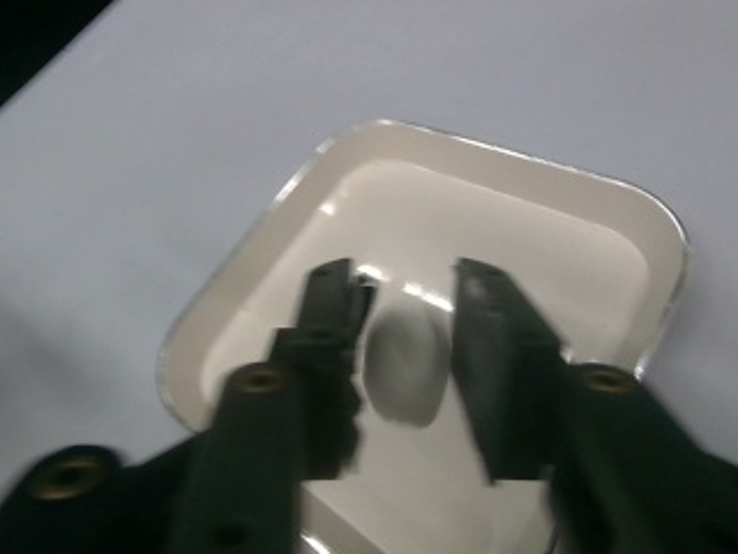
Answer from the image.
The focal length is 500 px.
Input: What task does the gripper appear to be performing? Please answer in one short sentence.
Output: It appears to be grasping a pale object, either to pick it up or to put it down.
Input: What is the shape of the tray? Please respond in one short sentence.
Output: The tray is rectangular with rounded corners.
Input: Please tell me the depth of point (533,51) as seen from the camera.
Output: I'd say 24.4 cm.
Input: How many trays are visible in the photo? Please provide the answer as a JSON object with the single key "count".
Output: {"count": 1}
